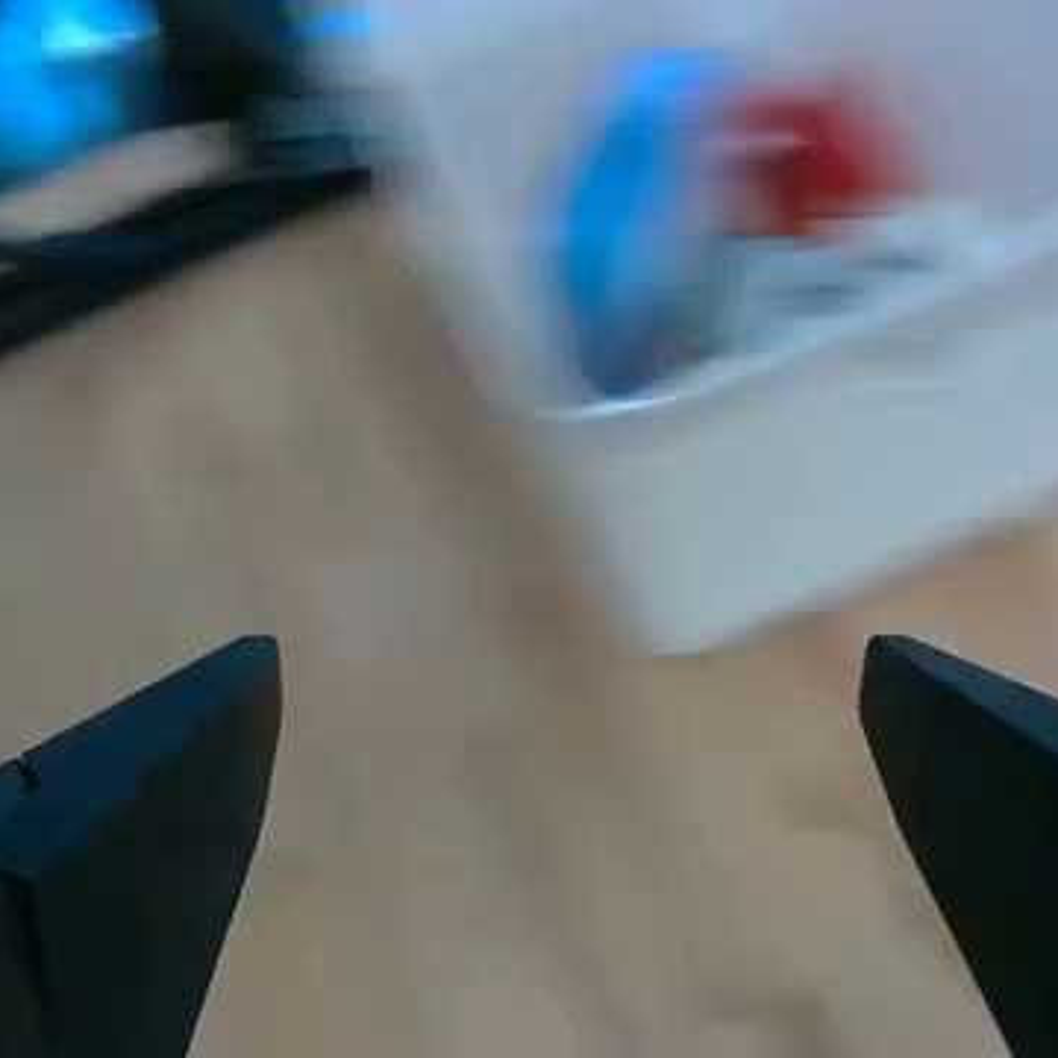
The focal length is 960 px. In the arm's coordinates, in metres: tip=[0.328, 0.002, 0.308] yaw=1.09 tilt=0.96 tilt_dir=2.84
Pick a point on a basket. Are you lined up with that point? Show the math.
Basket: pixel (865, 412)
Going straight down, the gripper lands at: (735, 1011)
Offset right in the picture ~ 0.067 m
Offset up in the picture ~ 0.155 m
Picture right, in the arm's axes = (cos(yaw), sin(yaw)) = (cos(1.09), sin(1.09)) = (0.462, 0.887)
Picture up, in the arm's axes = (-sin(yaw), cos(yaw)) = (-0.887, 0.462)
Move = offset right * picture right + offset up * picture up = 0.067 * (0.462, 0.887) + 0.155 * (-0.887, 0.462) = (-0.107, 0.131) m
Target = tip + move = (0.328, 0.002) + (-0.107, 0.131) = (0.221, 0.133) m
Length of the move = sqrt((-0.107)**2 + 0.131**2) = 0.169 m
Lined up (within 0.02 m)? 0.169 >= 0.02, so no
